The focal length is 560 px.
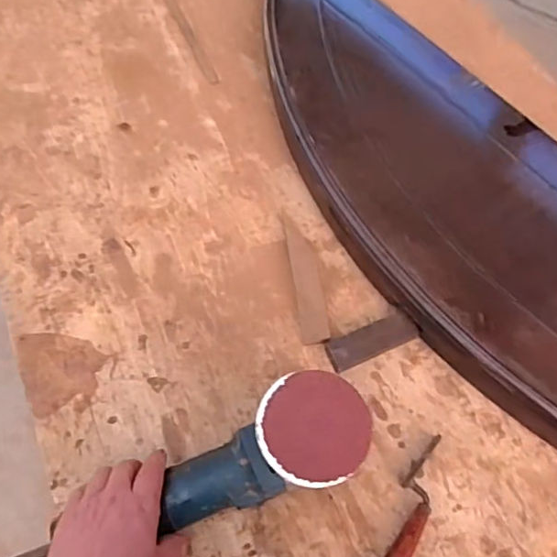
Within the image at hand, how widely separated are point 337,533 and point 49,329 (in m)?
0.371

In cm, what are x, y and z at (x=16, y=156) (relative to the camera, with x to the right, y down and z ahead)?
(-34.4, -16.0, 71.8)

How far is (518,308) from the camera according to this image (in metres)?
0.582

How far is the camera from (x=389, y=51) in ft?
2.466

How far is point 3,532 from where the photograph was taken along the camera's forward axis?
1.141 meters

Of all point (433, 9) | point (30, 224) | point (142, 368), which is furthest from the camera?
point (433, 9)

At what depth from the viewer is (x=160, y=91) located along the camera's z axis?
0.779 metres

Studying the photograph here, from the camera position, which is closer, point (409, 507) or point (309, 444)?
point (309, 444)

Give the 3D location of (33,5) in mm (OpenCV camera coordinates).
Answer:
(-382, -425, 858)

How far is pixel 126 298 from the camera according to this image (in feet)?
2.073

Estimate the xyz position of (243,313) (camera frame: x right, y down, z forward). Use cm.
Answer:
(-4.0, 4.0, 62.6)

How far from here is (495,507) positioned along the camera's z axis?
54.5 centimetres

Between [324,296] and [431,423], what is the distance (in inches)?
6.86

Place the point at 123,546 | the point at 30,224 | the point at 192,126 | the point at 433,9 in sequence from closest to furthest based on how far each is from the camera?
the point at 123,546 → the point at 30,224 → the point at 192,126 → the point at 433,9

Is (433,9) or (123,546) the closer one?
(123,546)

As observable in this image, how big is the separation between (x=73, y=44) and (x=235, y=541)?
2.346 ft

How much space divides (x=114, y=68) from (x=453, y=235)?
0.528 m

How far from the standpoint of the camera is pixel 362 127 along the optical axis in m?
0.689

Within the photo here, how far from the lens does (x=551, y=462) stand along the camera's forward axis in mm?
569

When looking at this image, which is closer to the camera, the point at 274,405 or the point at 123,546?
the point at 123,546

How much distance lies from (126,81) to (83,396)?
1.490ft

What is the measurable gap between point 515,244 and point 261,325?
0.286 meters

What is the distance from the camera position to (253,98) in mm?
780
